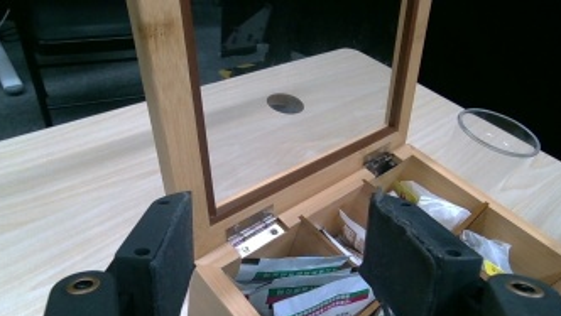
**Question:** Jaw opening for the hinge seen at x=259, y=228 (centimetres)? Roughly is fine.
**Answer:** Somewhere near 2 centimetres.

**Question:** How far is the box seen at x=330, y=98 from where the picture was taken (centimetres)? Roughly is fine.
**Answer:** I'd say 25 centimetres.

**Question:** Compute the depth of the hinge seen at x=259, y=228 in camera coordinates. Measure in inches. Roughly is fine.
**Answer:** 9 inches from the camera.

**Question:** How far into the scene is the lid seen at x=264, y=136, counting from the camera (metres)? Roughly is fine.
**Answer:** 0.22 metres or so.

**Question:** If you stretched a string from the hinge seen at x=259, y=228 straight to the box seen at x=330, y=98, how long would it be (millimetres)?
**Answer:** Roughly 100 millimetres.

